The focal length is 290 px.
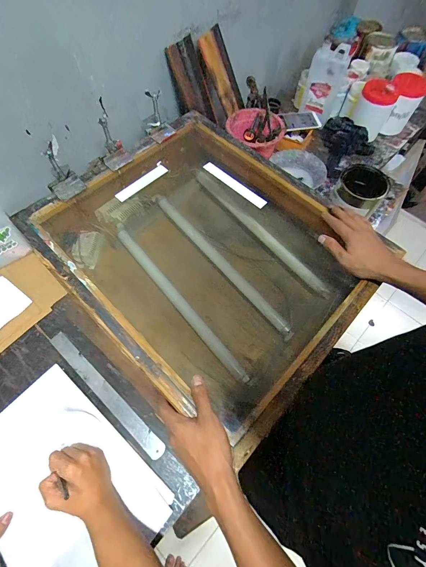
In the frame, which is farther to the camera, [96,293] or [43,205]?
[43,205]

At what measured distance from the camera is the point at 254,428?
0.415 metres

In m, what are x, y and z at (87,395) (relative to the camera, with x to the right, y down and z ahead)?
(-0.246, 0.219, 0.561)

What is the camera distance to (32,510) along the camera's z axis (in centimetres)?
47.1

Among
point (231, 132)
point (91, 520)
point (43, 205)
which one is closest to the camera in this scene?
point (91, 520)

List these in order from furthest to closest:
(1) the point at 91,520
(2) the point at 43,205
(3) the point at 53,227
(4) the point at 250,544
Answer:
(3) the point at 53,227, (2) the point at 43,205, (1) the point at 91,520, (4) the point at 250,544

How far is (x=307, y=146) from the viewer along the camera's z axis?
2.908 ft

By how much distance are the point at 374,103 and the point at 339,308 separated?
0.662m

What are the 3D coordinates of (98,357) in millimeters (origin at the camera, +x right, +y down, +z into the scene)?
(-239, 155, 597)

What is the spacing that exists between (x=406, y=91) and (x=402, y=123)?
0.322 feet

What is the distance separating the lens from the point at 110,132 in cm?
70.9

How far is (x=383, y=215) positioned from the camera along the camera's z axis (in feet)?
2.559

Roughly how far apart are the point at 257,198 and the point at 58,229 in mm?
450

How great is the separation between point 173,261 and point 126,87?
1.355ft

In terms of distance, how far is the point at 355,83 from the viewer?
87.4cm

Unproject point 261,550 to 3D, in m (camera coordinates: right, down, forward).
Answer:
(0.052, 0.288, 0.309)

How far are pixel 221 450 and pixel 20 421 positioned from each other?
0.408 metres

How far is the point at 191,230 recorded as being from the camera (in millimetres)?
668

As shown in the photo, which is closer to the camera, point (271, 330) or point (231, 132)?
point (271, 330)

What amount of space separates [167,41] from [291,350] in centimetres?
79.0

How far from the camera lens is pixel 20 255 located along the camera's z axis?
68.3 centimetres

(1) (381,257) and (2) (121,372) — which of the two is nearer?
(1) (381,257)

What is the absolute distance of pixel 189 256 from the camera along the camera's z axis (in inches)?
26.87
